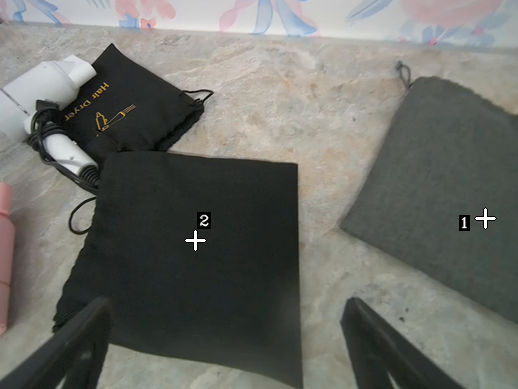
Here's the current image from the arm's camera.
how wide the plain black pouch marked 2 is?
The plain black pouch marked 2 is approximately 256 mm in width.
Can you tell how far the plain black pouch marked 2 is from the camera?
Relative to the camera, the plain black pouch marked 2 sits at a depth of 290 mm.
